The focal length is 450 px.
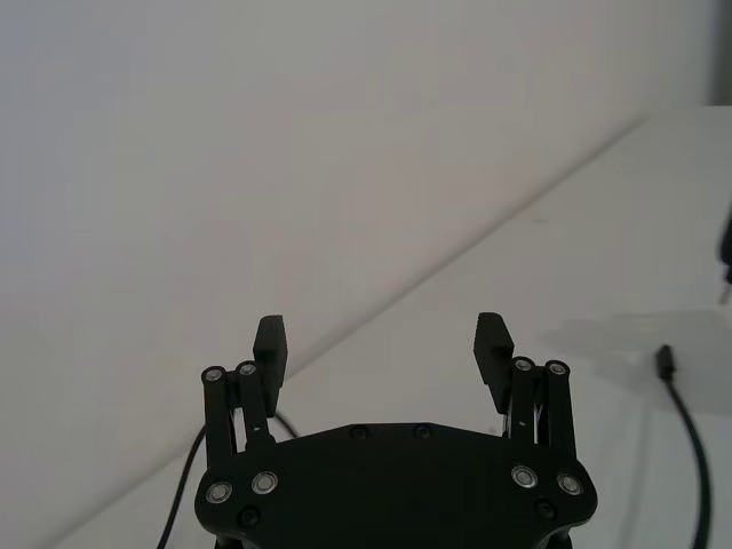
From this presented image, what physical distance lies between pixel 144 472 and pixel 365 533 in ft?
0.969

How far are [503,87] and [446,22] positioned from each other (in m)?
0.100

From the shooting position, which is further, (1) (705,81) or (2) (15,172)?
(1) (705,81)

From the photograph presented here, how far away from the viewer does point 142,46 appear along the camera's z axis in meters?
0.266

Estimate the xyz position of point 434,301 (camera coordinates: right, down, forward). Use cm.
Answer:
(5.8, 3.0, 39.6)

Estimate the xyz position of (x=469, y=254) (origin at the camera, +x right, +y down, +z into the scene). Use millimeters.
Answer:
(100, -13, 443)

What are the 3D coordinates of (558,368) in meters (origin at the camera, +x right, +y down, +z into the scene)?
(0.061, 0.033, 0.144)

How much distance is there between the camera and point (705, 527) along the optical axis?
20.2 centimetres

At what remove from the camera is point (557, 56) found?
48.6 centimetres

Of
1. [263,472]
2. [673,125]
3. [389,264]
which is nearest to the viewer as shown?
[263,472]

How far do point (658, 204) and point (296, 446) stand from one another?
1.543 feet

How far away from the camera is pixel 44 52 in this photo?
0.241m

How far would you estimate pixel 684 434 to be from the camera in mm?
240

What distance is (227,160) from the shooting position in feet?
1.033

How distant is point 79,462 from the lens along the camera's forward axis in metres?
0.296

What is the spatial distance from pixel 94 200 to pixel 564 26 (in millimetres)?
479

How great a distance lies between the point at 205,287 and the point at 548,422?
10.28 inches

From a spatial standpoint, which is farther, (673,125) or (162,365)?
(673,125)

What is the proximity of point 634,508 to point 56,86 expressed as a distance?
372 millimetres

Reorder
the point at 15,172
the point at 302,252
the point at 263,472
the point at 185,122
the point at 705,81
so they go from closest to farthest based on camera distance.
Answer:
the point at 263,472 → the point at 15,172 → the point at 185,122 → the point at 302,252 → the point at 705,81

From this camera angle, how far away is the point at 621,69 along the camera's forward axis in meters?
0.572

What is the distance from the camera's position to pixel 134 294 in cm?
29.6
